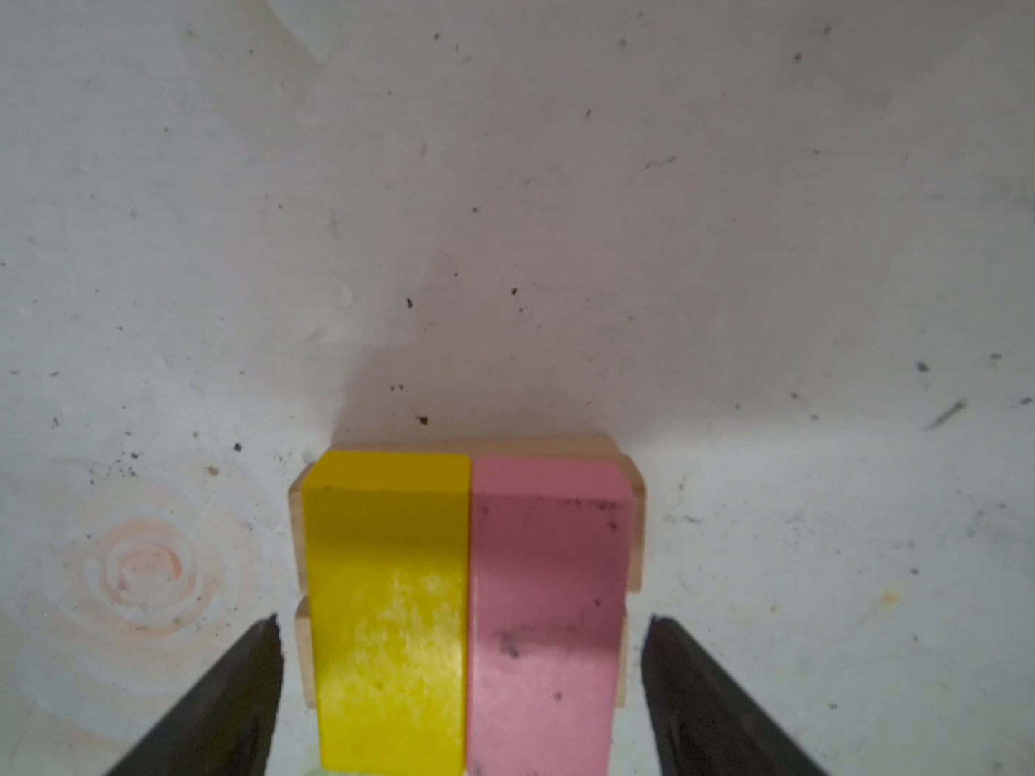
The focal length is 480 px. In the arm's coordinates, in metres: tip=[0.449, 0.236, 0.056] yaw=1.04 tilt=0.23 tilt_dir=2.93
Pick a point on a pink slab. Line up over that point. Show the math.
Pink slab: pixel (546, 587)
Where the gripper would land: (459, 646)
Gap right in the image ≈ 0.016 m
Gap up in the image ≈ 0.015 m
Image right, in the arm's axes = (cos(yaw), sin(yaw)) = (cos(1.04), sin(1.04)) = (0.506, 0.862)
Image up, in the arm's axes = (-sin(yaw), cos(yaw)) = (-0.862, 0.506)
Move = gap right × image right + gap up × image up = 0.016 × (0.506, 0.862) + 0.015 × (-0.862, 0.506) = (-0.005, 0.021) m
Target = tip + move = (0.449, 0.236) + (-0.005, 0.021) = (0.444, 0.257) m
Length of the move = √((-0.005)² + 0.021²) = 0.022 m
Lined up before moving (within 0.02 m)? 0.022 ≥ 0.02, so no
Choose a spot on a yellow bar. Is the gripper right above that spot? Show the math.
Yellow bar: pixel (384, 587)
Where the gripper would land: (459, 646)
Gap right in the image ≈ -0.014 m
Gap up in the image ≈ 0.014 m
Image right, in the arm's axes = (cos(yaw), sin(yaw)) = (cos(1.04), sin(1.04)) = (0.506, 0.862)
Image up, in the arm's axes = (-sin(yaw), cos(yaw)) = (-0.862, 0.506)
Move = gap right × image right + gap up × image up = -0.014 × (0.506, 0.862) + 0.014 × (-0.862, 0.506) = (-0.019, -0.005) m
Target = tip + move = (0.449, 0.236) + (-0.019, -0.005) = (0.430, 0.231) m
Length of the move = √((-0.019)² + (-0.005)²) = 0.01965 m
Lined up (within 0.02 m)? 0.01965 < 0.02, so yes
